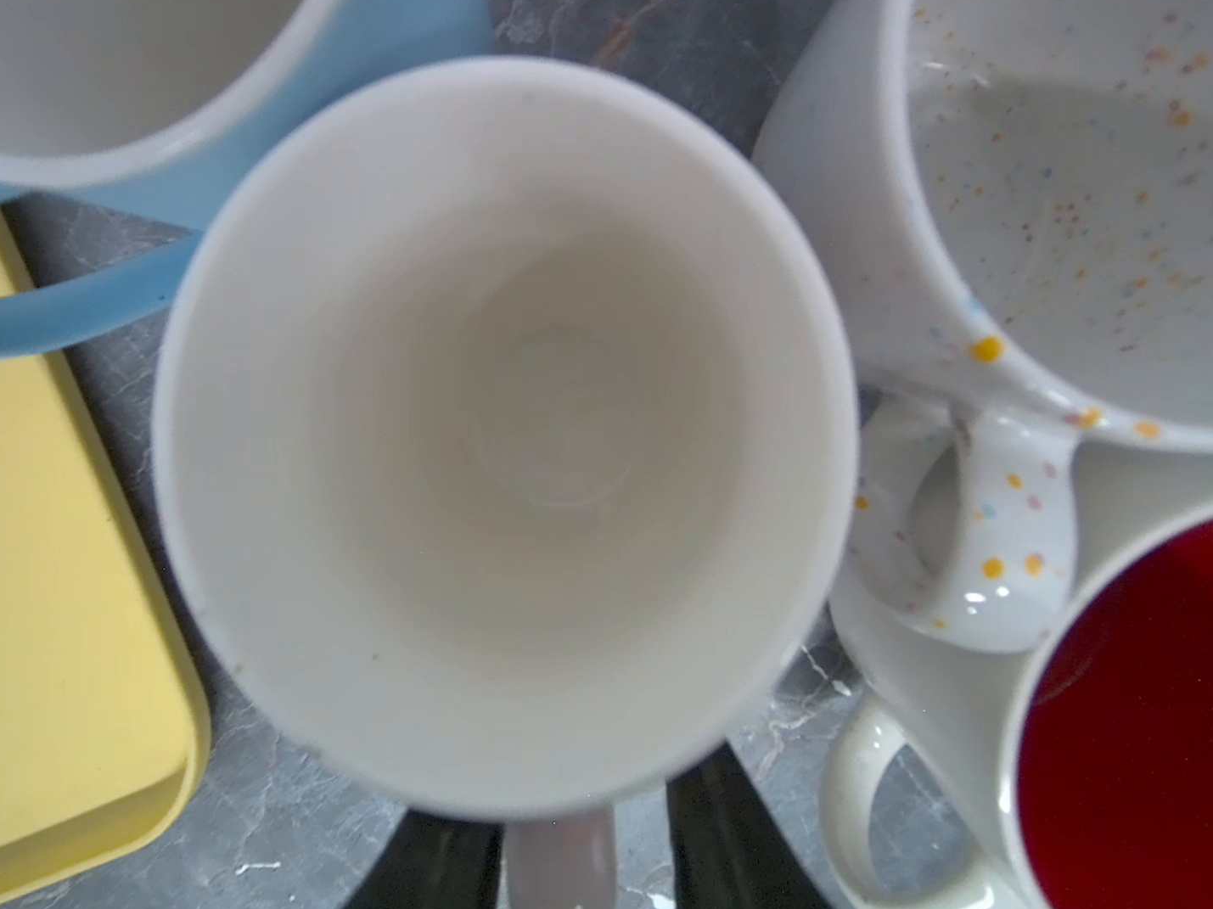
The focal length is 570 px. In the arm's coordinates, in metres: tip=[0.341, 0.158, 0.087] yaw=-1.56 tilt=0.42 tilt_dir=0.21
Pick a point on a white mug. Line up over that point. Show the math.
White mug: at (1172, 762)
Where the gripper would land: (602, 563)
Error right in the picture ≈ 0.130 m
Error up in the picture ≈ -0.027 m
Picture right, in the arm's axes = (cos(yaw), sin(yaw)) = (cos(-1.56), sin(-1.56)) = (0.011, -1.000)
Picture up, in the arm's axes = (-sin(yaw), cos(yaw)) = (1.000, 0.011)
Move = error right × picture right + error up × picture up = 0.130 × (0.011, -1.000) + (-0.027) × (1.000, 0.011) = (-0.026, -0.130) m
New position = tip + move = (0.341, 0.158) + (-0.026, -0.130) = (0.315, 0.028) m
Length of the move = √((-0.026)² + (-0.130)²) = 0.133 m
Lined up before the move (within 0.02 m)? 0.133 ≥ 0.02, so no
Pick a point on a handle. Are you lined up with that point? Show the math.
Handle: at (985, 603)
Where the gripper would land: (602, 563)
Error right in the picture ≈ 0.058 m
Error up in the picture ≈ 0.024 m (as if seen from straight overhead; perspective puts the point's pixel below the landing spot)
Picture right, in the arm's axes = (cos(yaw), sin(yaw)) = (cos(-1.56), sin(-1.56)) = (0.011, -1.000)
Picture up, in the arm's axes = (-sin(yaw), cos(yaw)) = (1.000, 0.011)
Move = error right × picture right + error up × picture up = 0.058 × (0.011, -1.000) + 0.024 × (1.000, 0.011) = (0.025, -0.058) m
New position = tip + move = (0.341, 0.158) + (0.025, -0.058) = (0.366, 0.100) m
Length of the move = √(0.025² + (-0.058)²) = 0.063 m
Lined up (within 0.02 m)? 0.063 ≥ 0.02, so no
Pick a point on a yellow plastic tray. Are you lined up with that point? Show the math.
Yellow plastic tray: at (1, 709)
Where the gripper would land: (602, 563)
Error right in the picture ≈ -0.194 m
Error up in the picture ≈ -0.046 m
Picture right, in the arm's axes = (cos(yaw), sin(yaw)) = (cos(-1.56), sin(-1.56)) = (0.011, -1.000)
Picture up, in the arm's axes = (-sin(yaw), cos(yaw)) = (1.000, 0.011)
Move = error right × picture right + error up × picture up = -0.194 × (0.011, -1.000) + (-0.046) × (1.000, 0.011) = (-0.048, 0.193) m
New position = tip + move = (0.341, 0.158) + (-0.048, 0.193) = (0.293, 0.351) m
Length of the move = √((-0.048)² + 0.193²) = 0.199 m
Lined up (within 0.02 m)? 0.199 ≥ 0.02, so no
